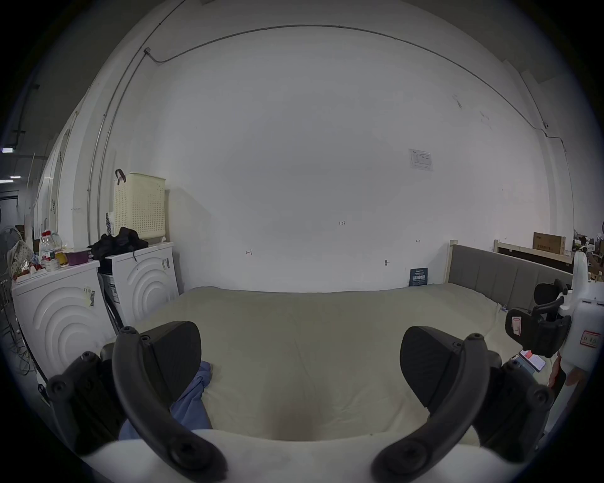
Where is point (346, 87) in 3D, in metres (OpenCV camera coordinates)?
(0.354, -1.252, 1.054)

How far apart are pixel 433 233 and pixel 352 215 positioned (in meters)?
0.716

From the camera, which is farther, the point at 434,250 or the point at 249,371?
the point at 434,250

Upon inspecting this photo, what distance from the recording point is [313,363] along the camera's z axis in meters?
0.520

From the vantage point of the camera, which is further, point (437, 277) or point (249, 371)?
point (437, 277)

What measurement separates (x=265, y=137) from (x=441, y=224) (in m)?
1.536

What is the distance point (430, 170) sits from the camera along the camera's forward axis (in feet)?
3.696

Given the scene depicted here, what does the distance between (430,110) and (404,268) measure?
1.466m

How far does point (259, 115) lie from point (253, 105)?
12.7cm

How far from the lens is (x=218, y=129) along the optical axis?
1.119m

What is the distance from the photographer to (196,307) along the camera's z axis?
87.9cm

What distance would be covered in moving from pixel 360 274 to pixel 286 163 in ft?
3.099

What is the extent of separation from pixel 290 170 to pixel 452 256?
1428 mm

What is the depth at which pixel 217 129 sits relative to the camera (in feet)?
3.673

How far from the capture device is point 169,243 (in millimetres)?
1076

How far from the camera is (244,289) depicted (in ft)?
4.156

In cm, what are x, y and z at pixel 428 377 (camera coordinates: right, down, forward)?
(5.7, 6.1, 5.1)

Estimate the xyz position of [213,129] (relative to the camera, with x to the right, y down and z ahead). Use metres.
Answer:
(-0.703, -0.892, 1.119)

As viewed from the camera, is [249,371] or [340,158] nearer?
[249,371]

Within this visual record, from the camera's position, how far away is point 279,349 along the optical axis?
59.3 centimetres

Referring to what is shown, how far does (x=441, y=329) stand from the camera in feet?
1.940
